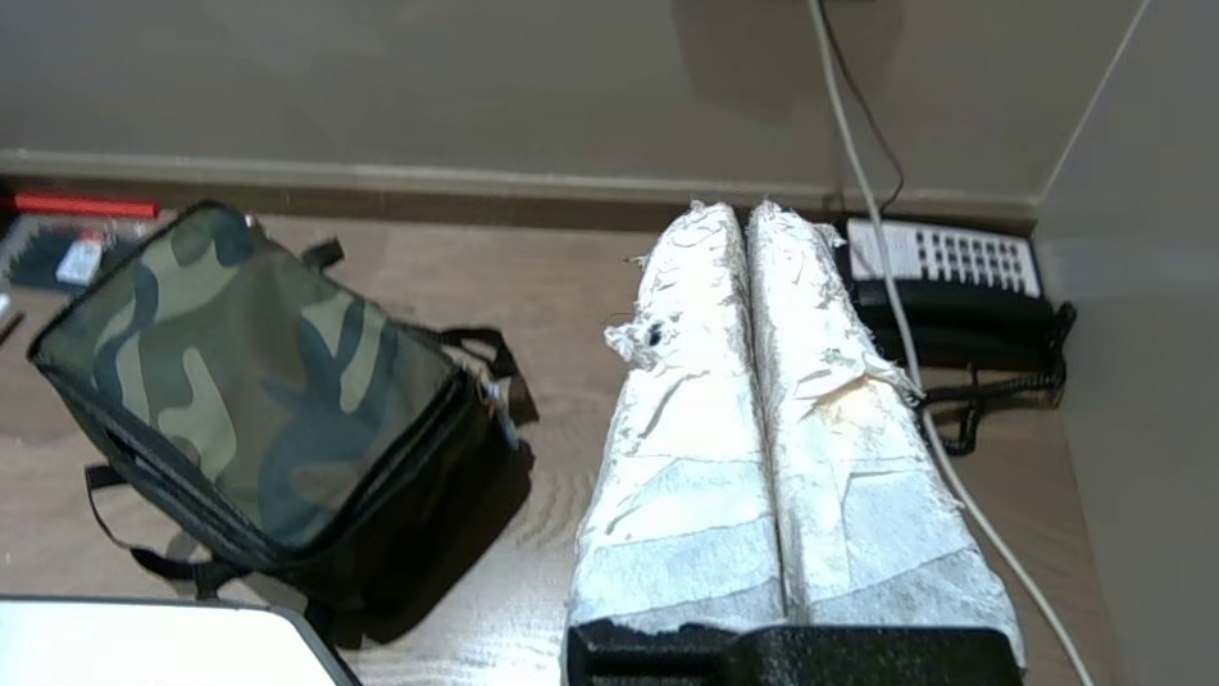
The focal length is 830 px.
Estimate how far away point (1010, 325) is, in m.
0.811
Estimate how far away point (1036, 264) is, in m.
0.892
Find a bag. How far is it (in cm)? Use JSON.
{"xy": [289, 416], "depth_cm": 61.3}
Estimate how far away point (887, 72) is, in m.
0.762
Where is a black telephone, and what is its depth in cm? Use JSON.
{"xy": [983, 319], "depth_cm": 81.2}
